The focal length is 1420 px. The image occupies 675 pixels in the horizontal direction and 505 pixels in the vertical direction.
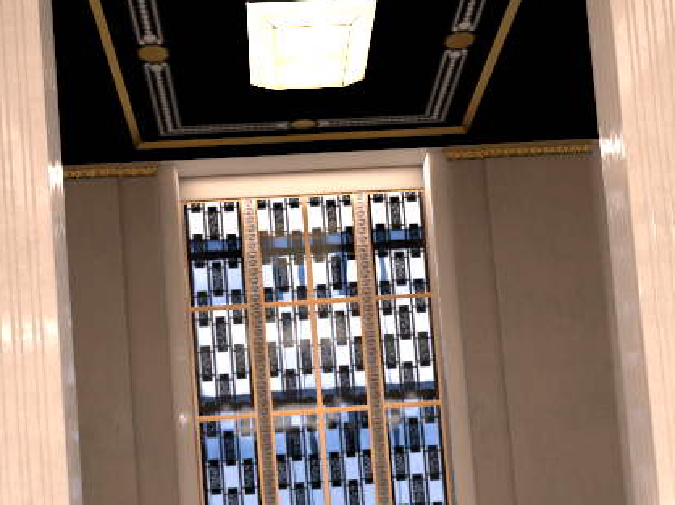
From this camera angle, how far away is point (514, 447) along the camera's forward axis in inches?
650

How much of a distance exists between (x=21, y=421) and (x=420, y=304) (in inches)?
334

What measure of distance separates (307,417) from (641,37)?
792 cm

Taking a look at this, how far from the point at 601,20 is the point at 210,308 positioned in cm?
776

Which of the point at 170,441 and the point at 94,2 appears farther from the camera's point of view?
the point at 170,441

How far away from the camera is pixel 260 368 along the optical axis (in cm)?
1726

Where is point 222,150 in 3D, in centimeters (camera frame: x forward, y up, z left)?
(1703, 115, 133)

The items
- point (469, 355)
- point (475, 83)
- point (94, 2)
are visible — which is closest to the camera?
point (94, 2)

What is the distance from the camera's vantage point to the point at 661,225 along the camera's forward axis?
10.2 m

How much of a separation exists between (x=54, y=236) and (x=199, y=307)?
291 inches

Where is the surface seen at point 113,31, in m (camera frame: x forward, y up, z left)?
(13.77, 2.01, 2.06)

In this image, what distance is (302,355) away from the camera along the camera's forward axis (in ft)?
56.9

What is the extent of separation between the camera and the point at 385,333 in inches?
687

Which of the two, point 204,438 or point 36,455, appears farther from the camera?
point 204,438

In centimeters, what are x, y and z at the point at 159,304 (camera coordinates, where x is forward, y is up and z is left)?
(1678, -62, 207)

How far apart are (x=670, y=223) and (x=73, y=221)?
8.63m

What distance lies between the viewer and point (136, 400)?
16499 mm

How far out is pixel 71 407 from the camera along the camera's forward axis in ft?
33.3

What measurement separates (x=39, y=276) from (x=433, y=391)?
8.16 m

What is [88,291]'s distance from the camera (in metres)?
16.7

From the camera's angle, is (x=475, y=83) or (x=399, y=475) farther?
(x=399, y=475)

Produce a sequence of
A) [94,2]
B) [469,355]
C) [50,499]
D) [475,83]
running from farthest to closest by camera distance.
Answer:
[469,355] → [475,83] → [94,2] → [50,499]

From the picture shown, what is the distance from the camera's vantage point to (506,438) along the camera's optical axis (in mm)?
16584
